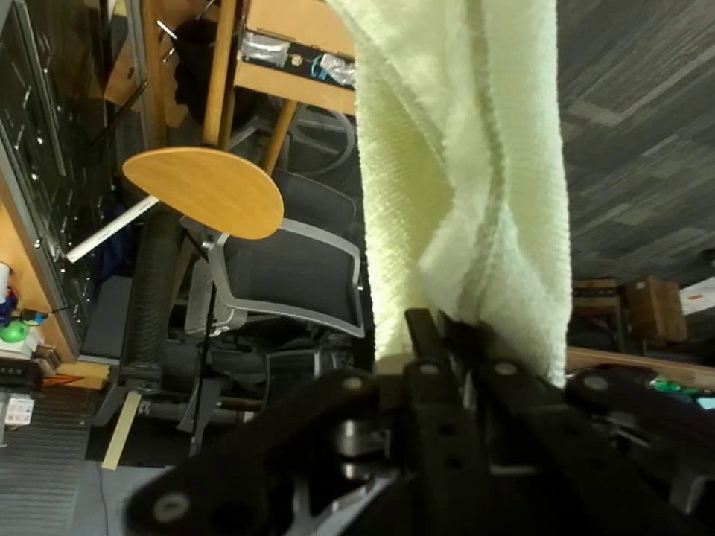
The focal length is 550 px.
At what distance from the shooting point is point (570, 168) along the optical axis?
8.271 feet

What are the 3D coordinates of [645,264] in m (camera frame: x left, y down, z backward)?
(-1.726, -0.019, -3.354)

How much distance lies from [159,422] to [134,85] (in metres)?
2.624

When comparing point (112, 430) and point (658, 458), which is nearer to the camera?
point (658, 458)

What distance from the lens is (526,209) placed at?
0.476 ft

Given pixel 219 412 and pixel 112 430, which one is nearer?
pixel 112 430

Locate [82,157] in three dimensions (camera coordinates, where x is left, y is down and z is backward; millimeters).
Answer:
(812, -326, -1582)

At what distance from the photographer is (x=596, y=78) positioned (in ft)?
6.579

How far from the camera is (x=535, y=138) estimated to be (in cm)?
14.5

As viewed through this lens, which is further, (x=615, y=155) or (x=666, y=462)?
(x=615, y=155)

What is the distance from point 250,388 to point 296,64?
3459 millimetres

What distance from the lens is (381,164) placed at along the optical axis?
16.6 centimetres

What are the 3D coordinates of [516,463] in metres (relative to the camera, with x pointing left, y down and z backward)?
(-0.032, 0.040, -0.112)

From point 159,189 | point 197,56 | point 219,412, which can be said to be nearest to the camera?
point 159,189

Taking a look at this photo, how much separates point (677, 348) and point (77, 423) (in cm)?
402.0

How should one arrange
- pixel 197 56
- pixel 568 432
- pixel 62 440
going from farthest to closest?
pixel 62 440 > pixel 197 56 > pixel 568 432

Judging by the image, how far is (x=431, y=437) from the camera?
0.311ft

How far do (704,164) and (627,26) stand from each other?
0.955 metres

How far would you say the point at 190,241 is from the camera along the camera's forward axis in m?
2.798

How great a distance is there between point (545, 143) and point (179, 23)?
5.408 ft

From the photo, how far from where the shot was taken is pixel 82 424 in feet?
9.357

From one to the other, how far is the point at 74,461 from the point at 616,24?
3098 mm

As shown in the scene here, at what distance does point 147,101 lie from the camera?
172.6 centimetres
